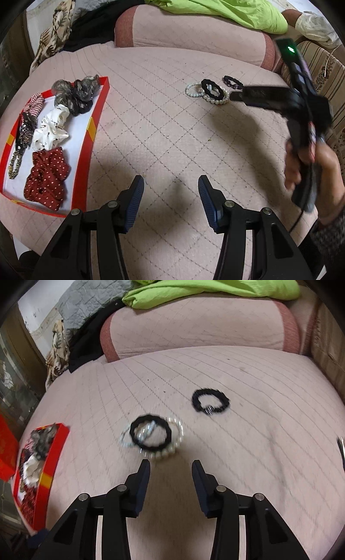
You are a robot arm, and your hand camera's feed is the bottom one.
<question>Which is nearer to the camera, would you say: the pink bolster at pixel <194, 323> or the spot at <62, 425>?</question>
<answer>the spot at <62, 425></answer>
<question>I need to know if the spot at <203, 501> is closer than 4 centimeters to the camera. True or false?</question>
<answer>false</answer>
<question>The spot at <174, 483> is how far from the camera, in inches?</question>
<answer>roughly 5.7 inches</answer>
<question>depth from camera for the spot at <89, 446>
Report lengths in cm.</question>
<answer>roughly 20.7 centimeters</answer>
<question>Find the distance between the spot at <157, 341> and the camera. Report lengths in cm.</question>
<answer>roughly 37.9 centimeters</answer>
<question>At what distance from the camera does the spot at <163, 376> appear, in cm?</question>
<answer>roughly 26.8 centimeters</answer>
